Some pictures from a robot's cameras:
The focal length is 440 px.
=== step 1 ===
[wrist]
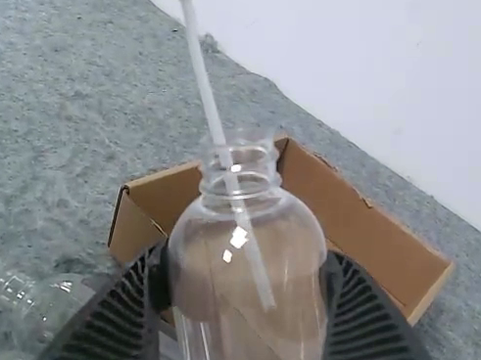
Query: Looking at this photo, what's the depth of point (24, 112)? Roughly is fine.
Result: 34 cm.
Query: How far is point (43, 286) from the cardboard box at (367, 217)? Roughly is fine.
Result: 22 cm.
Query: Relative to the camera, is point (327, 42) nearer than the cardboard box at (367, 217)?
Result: No.
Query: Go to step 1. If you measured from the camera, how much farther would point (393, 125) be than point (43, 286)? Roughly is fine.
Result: 24 cm.
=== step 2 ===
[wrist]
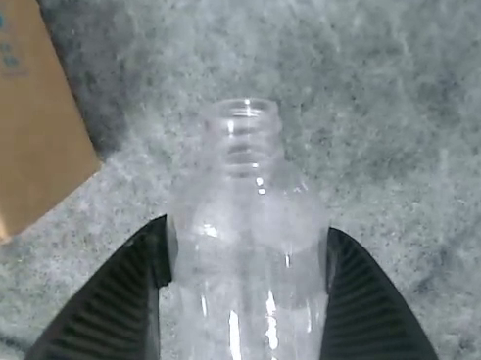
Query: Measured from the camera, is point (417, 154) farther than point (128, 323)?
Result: Yes.
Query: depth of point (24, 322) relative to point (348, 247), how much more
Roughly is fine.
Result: 5 cm.
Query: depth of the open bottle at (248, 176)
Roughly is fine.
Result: 14 cm.
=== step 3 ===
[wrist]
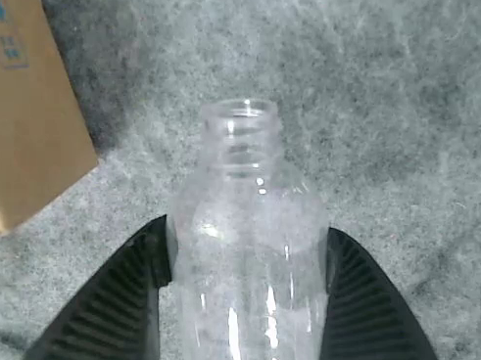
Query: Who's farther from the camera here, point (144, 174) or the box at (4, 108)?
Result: Point (144, 174).
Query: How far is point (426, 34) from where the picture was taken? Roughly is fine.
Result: 13 cm.
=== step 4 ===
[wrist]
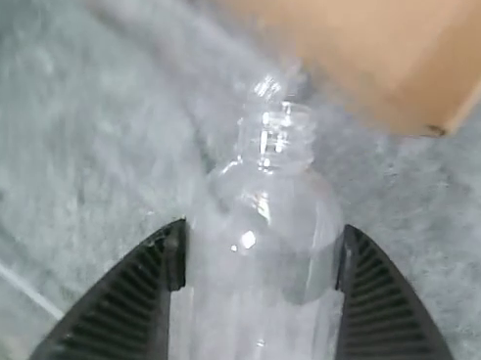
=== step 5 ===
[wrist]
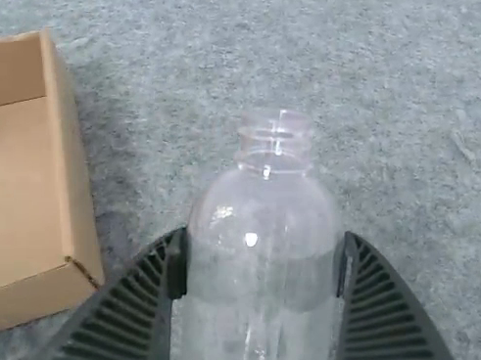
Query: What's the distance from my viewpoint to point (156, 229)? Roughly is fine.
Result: 25 cm.
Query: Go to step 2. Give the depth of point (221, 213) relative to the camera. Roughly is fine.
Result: 14 cm.
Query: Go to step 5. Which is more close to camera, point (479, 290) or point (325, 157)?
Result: Point (479, 290).
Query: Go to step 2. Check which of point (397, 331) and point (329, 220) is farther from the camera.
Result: Point (329, 220).
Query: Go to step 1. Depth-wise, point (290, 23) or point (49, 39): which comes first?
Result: Point (49, 39).
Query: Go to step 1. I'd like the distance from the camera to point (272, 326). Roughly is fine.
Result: 11 cm.
